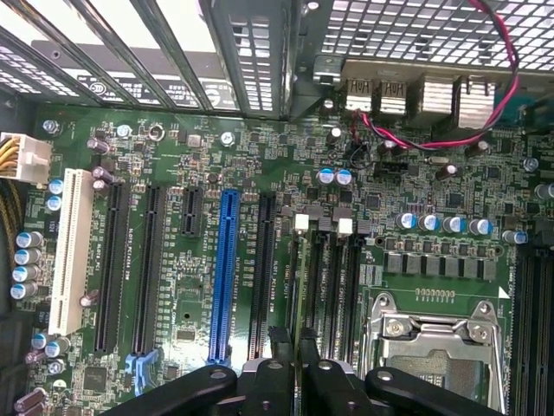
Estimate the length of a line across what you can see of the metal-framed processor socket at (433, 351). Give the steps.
Actual span ≈ 7.3 cm
Endpoints: (369, 347), (503, 357)
Span in pixels = √((503 − 369)² + (357 − 347)²) = 134 px
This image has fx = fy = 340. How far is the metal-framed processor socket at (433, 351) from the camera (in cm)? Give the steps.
Depth = focal length × actual span / span in pixels = 340 × 7.3 / 134 = 18.5 cm
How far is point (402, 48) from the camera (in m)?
0.15
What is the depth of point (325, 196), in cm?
19.0
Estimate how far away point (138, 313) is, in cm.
18.5
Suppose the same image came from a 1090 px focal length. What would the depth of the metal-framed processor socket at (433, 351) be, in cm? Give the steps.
Depth = focal length × actual span / span in pixels = 1090 × 7.3 / 134 = 59.4 cm
